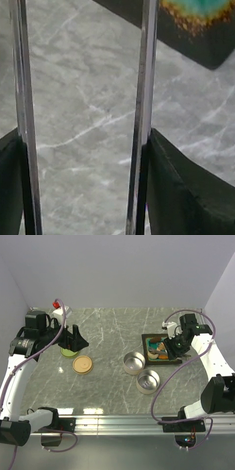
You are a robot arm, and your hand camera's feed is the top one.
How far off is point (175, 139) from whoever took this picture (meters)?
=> 0.324
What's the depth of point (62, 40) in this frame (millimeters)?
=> 276
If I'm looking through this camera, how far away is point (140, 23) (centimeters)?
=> 25.0
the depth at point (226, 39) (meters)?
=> 0.253
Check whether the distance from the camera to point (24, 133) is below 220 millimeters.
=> Yes.
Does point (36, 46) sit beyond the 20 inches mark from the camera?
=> No.
